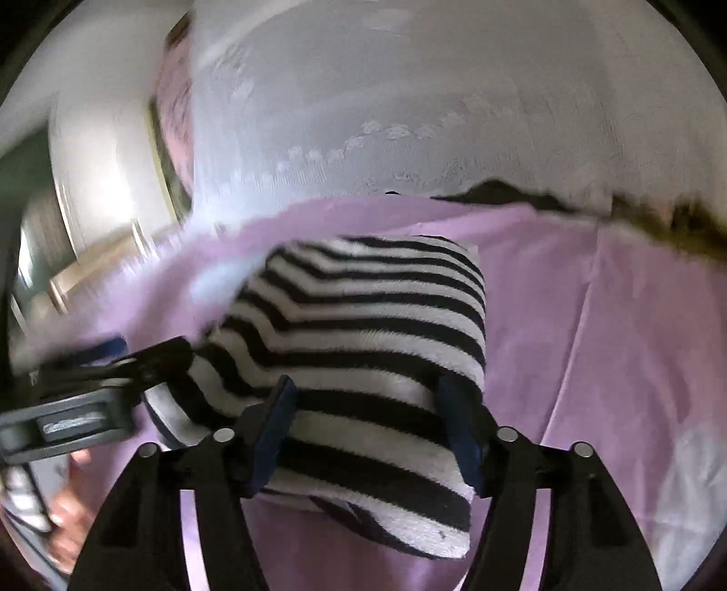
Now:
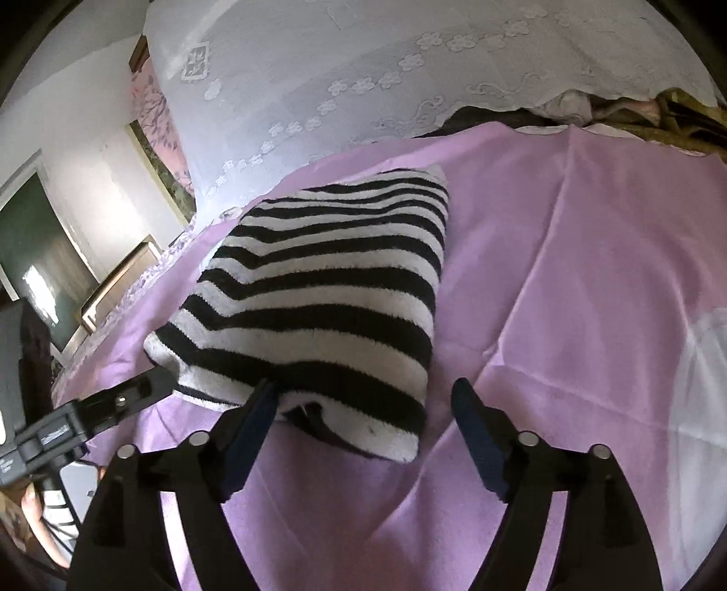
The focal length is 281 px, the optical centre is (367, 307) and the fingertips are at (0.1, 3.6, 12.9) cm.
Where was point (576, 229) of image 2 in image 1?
[599, 338]
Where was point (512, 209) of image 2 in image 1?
[542, 307]
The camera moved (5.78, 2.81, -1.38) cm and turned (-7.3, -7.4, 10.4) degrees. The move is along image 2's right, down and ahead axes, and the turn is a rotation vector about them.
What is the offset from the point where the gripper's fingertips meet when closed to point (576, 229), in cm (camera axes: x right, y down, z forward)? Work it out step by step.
Same point in image 1: (599, 338)
Lens distortion: too large to triangulate
Depth by eye ≈ 15.2 cm
Right of the camera ≈ 14.9 cm
Down from the camera ≈ -5.6 cm
From the fingertips = (right, down, depth) − fingertips = (14.9, -5.6, 15.2) − (0.1, 3.6, 12.9) = (14.8, -9.2, 2.3) cm
If I closed now, would that point be between the fingertips? no
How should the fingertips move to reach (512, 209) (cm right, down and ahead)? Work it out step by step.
Same point in image 1: (542, 307)
Lens distortion: too large to triangulate
Depth by eye ≈ 20.2 cm
Right of the camera ≈ 12.1 cm
Down from the camera ≈ -8.2 cm
From the fingertips = (right, down, depth) − fingertips = (12.1, -8.2, 20.2) − (0.1, 3.6, 12.9) = (12.0, -11.8, 7.3) cm
If I closed now, would that point be between the fingertips? no
